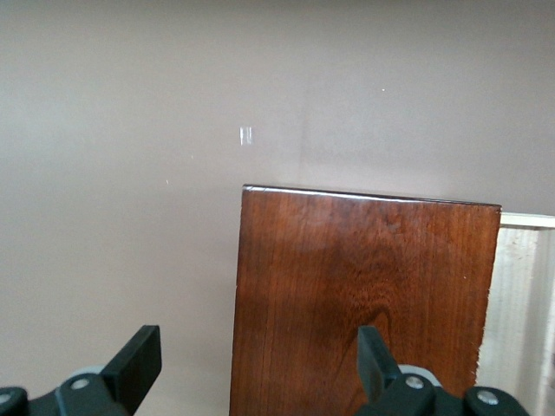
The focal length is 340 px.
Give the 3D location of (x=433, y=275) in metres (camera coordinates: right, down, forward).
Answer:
(0.152, 0.063, 0.333)

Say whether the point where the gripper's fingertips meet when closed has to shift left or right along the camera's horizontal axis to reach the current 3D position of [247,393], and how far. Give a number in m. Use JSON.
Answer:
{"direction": "left", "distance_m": 0.027}

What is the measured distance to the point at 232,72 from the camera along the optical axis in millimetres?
561

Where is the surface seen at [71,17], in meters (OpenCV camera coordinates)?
(-0.378, -0.351, 0.603)

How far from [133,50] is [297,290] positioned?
0.514 meters

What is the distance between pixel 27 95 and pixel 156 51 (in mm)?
277

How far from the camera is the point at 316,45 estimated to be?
53.4 centimetres

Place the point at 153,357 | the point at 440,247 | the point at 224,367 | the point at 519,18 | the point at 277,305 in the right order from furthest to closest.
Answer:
the point at 224,367
the point at 519,18
the point at 277,305
the point at 440,247
the point at 153,357

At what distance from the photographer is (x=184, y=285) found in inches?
24.01

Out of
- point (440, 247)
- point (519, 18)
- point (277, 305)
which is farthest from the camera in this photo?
point (519, 18)

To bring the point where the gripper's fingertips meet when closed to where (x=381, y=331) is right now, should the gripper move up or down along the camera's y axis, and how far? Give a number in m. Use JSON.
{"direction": "down", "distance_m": 0.062}

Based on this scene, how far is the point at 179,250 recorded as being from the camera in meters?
0.606

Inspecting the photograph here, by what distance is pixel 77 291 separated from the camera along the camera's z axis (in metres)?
0.650

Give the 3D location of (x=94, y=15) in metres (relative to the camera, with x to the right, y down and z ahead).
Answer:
(-0.331, -0.352, 0.595)

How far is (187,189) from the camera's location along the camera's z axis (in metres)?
0.593

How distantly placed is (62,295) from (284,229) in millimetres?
547

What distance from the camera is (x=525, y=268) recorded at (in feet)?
1.663

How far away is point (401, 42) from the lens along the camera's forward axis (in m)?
0.512

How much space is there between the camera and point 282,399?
0.373 metres

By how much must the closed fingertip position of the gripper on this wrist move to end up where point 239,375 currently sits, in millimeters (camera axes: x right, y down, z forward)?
(-36, 124, 216)

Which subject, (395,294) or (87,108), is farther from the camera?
(87,108)

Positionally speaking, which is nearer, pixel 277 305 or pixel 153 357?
pixel 153 357

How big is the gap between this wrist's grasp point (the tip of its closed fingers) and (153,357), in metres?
0.049

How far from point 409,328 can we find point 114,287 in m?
0.535

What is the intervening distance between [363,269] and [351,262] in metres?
0.015

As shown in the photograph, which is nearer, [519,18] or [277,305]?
[277,305]

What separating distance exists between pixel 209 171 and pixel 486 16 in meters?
0.486
